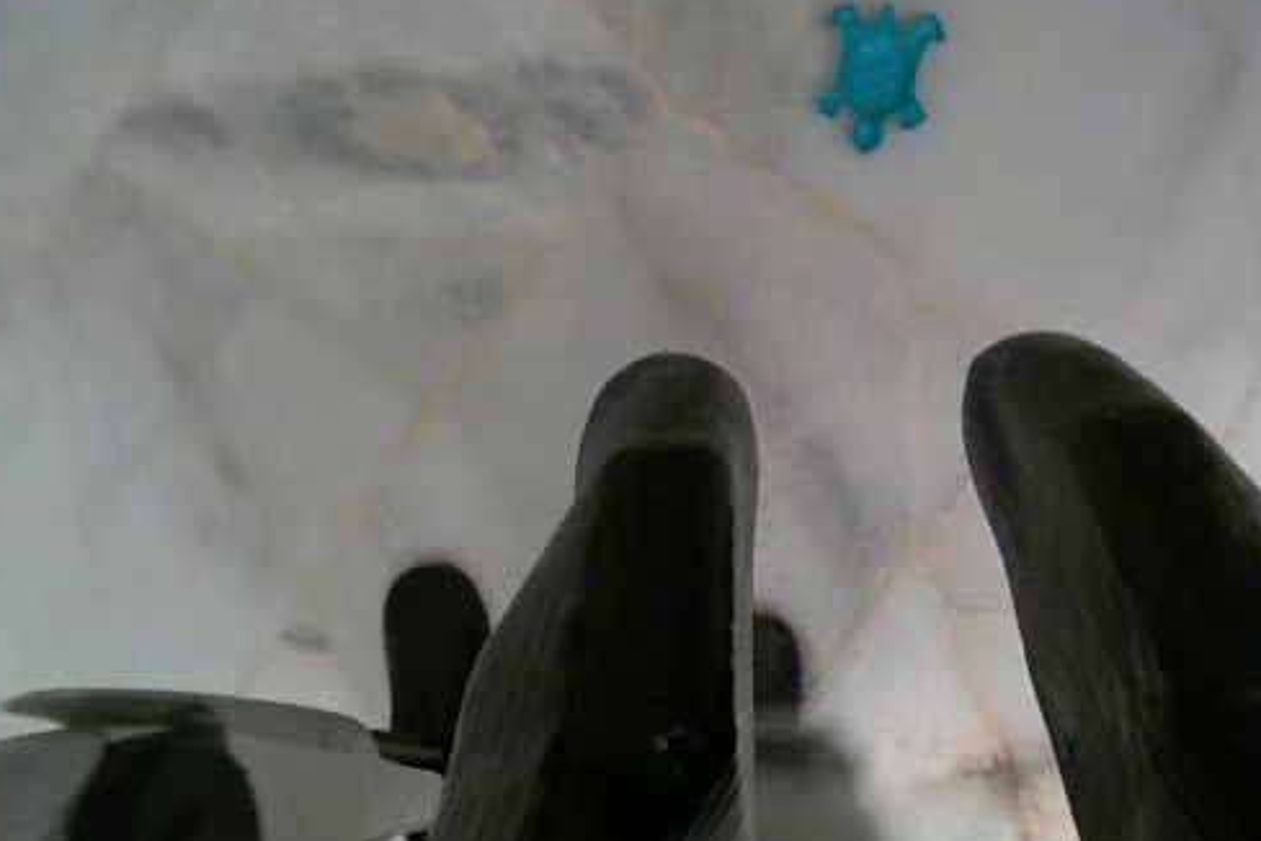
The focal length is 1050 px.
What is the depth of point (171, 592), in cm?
70.1
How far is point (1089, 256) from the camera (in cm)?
63.6
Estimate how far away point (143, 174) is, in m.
0.728
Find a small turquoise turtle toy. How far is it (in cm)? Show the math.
Pixel: (885, 47)
Endpoints: (870, 149), (891, 6)
Span in pixels = √((891 − 870)² + (149 − 6)²) = 145 px
Real span ≈ 9.0 cm
Distance from the camera = focal length × real span ÷ span in pixels = 1050 × 9.0 ÷ 145 = 65.2 cm
